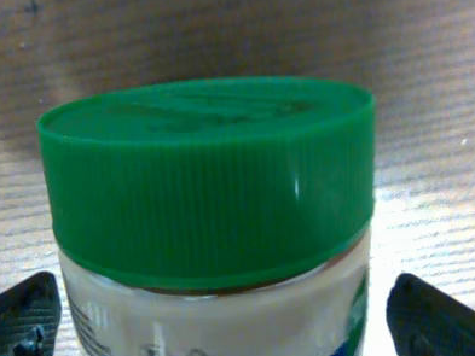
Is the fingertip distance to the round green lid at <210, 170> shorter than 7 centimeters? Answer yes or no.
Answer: Yes.
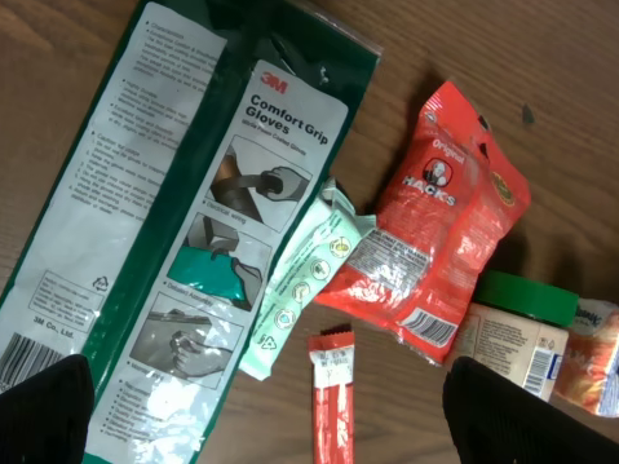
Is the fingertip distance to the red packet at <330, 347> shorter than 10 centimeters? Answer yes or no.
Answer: No.
